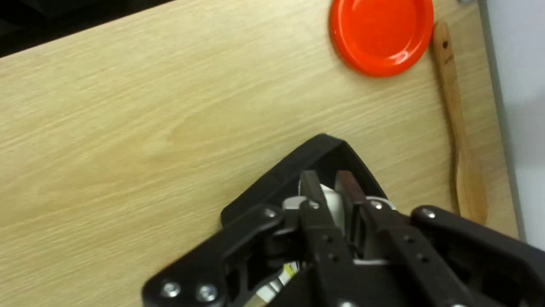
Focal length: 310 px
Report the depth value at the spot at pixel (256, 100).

about 37.0 cm

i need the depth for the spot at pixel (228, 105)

about 36.4 cm

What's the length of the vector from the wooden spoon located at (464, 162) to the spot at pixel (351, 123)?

about 18.5 cm

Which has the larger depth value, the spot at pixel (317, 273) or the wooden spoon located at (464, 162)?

the wooden spoon located at (464, 162)

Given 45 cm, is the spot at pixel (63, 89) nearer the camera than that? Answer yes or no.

yes

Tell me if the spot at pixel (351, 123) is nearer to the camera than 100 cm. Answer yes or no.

yes

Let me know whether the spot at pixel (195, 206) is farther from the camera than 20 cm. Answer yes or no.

yes

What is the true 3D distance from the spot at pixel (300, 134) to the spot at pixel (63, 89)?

about 26.4 cm

